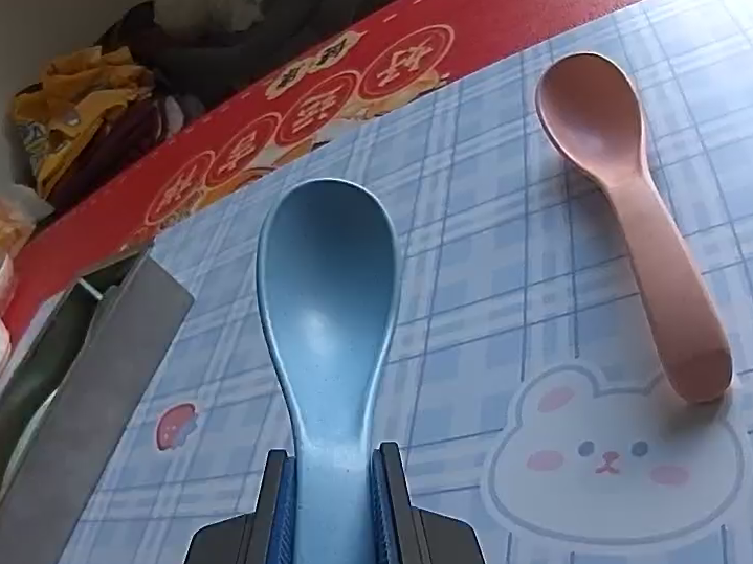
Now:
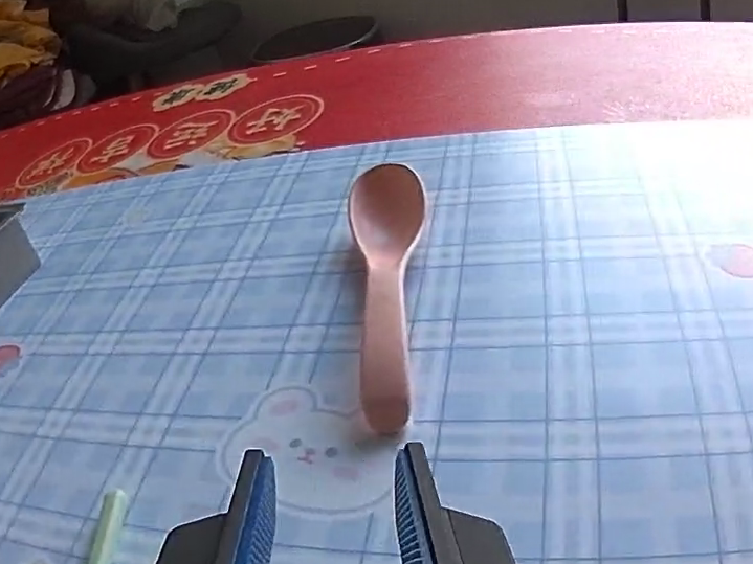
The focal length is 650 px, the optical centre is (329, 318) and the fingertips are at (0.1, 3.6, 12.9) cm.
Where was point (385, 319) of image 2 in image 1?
[654, 243]
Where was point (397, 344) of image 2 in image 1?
[685, 271]
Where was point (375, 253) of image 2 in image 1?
[601, 164]
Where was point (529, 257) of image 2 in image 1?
out of view
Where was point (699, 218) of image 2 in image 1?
out of view
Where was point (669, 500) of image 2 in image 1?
out of view
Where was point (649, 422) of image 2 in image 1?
out of view
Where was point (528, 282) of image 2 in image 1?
out of view
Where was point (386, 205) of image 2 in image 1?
[586, 104]
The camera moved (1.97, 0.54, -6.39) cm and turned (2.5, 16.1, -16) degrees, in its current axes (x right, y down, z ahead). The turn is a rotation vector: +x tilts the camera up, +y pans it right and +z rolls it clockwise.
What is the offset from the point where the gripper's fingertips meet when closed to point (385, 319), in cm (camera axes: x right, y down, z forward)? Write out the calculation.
Match in image 1: (654, 243)
Lens distortion: too large to triangulate
Depth by eye ~ 22.5 cm
Right of the camera = (x - centre x) * depth / focal length = (385 - 329) * 22.5 / 650 = 1.9 cm
Down from the camera = (y - centre y) * depth / focal length = (319 - 318) * 22.5 / 650 = 0.0 cm
Offset = (right, down, depth) - fingertips = (1.9, 0.0, 22.5) - (0.1, 3.6, 12.9) = (1.8, -3.6, 9.6) cm
Between the fingers? no
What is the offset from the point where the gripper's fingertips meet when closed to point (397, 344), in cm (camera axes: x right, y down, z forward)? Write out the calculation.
Match in image 1: (685, 271)
Lens distortion: too large to triangulate
Depth by eye ~ 21.7 cm
Right of the camera = (x - centre x) * depth / focal length = (397 - 329) * 21.7 / 650 = 2.3 cm
Down from the camera = (y - centre y) * depth / focal length = (344 - 318) * 21.7 / 650 = 0.9 cm
Offset = (right, down, depth) - fingertips = (2.3, 0.9, 21.7) - (0.1, 3.6, 12.9) = (2.2, -2.7, 8.8) cm
Between the fingers? no
